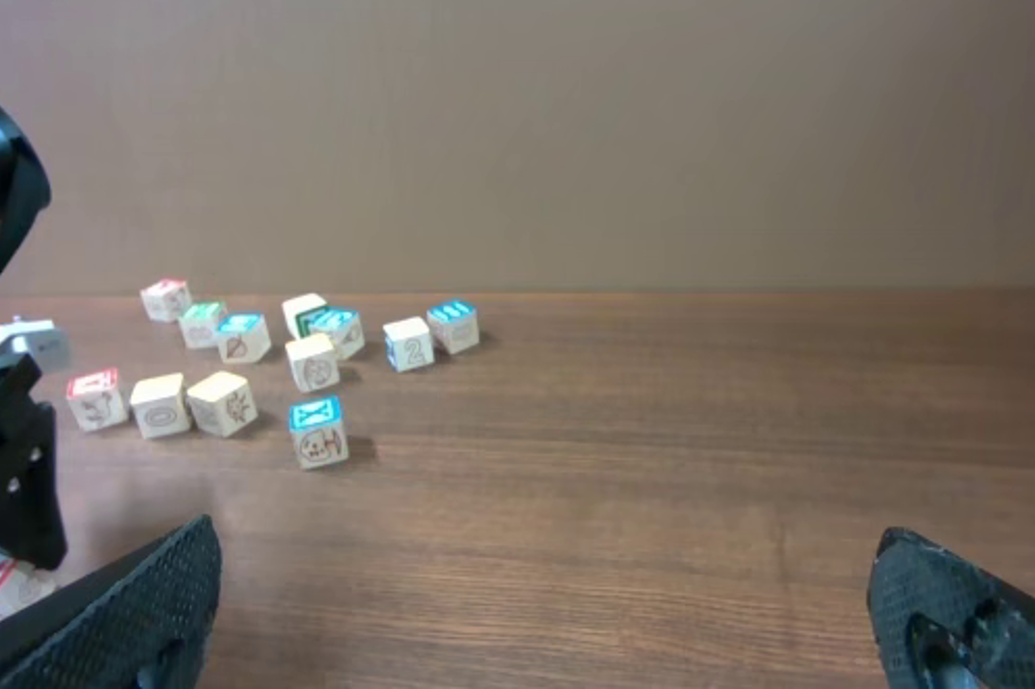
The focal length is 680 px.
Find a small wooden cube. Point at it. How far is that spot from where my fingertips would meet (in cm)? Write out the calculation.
Where the fingertips would meet: pixel (544, 560), depth ~ 9.5 cm
Small wooden cube: pixel (157, 396), depth ~ 44.9 cm
Ahead = object depth - fingertip depth = 44.9 - 9.5 = 35.4 cm
Right of the fingertips ~ -25.9 cm
Down from the fingertips ~ 2.2 cm
Straight-line distance = sqrt(ahead**2 + right**2 + down**2) = sqrt(35.4**2 + (-25.9)**2 + 2.2**2) = 43.9 cm
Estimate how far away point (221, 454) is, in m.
0.43
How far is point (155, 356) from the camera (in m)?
0.57
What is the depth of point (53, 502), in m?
0.32
